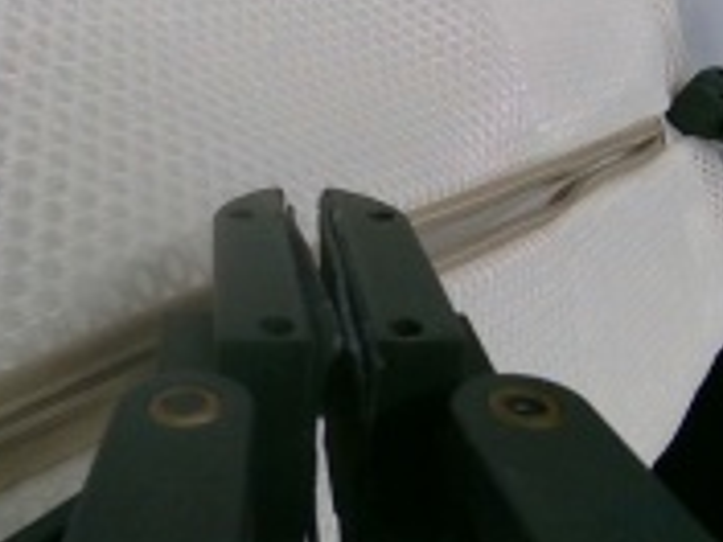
[request] How far is the spot at pixel x=170, y=416 from where the picture was taken, in inches? Use a full sentence.
[reply] Relative to the camera, the spot at pixel x=170, y=416 sits at a depth of 2.7 inches.
[request] Depth to the spot at pixel x=182, y=420, please. Measure in inches. Use a full sentence.
[reply] Measured from the camera, the spot at pixel x=182, y=420 is 2.7 inches away.
[request] What's the z-distance of the spot at pixel x=203, y=498 from the camera, in inches? Use a full sentence.
[reply] The estimated depth of the spot at pixel x=203, y=498 from the camera is 2.4 inches.
[request] Give me the range from the camera to the spot at pixel x=511, y=457. Measure in inches. Use a full sentence.
[reply] Looking through the camera, the spot at pixel x=511, y=457 is about 2.6 inches away.
[request] Give an estimate of the distance between the spot at pixel x=59, y=293 and the spot at pixel x=610, y=75. Measure in inches. Use a full sentence.
[reply] The straight-line distance between the spot at pixel x=59, y=293 and the spot at pixel x=610, y=75 is 9.5 inches.
